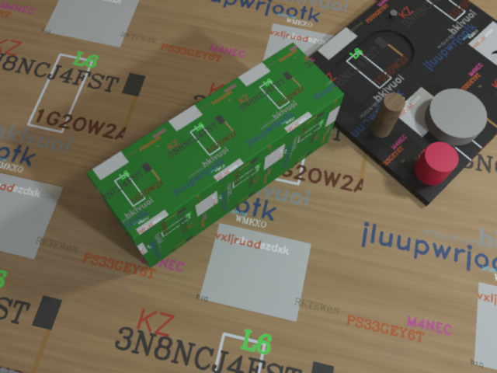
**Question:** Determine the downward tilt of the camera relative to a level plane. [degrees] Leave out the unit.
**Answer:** 67

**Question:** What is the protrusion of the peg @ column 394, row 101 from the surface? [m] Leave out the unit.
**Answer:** 0.048

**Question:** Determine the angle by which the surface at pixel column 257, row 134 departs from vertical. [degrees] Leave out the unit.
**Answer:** 90

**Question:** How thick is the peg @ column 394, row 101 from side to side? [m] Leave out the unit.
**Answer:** 0.019

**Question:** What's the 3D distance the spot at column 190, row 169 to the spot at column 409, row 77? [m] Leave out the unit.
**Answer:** 0.261

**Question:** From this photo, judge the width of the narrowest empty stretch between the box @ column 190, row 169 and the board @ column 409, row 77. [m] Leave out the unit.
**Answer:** 0.011

